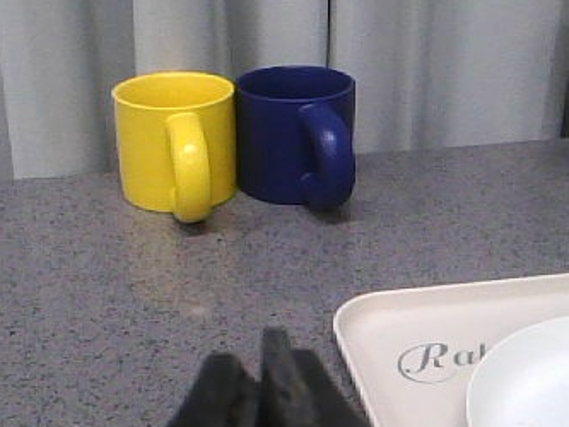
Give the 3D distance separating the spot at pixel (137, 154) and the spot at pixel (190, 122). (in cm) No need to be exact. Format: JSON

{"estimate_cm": 5}

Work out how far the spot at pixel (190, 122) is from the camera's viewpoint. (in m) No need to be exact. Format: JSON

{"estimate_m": 0.56}

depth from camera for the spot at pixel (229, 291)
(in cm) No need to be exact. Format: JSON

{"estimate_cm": 50}

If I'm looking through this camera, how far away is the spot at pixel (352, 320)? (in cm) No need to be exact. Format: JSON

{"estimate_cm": 46}

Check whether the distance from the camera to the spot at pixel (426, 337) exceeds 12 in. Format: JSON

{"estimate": true}

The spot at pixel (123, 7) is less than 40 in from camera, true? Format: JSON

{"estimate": true}

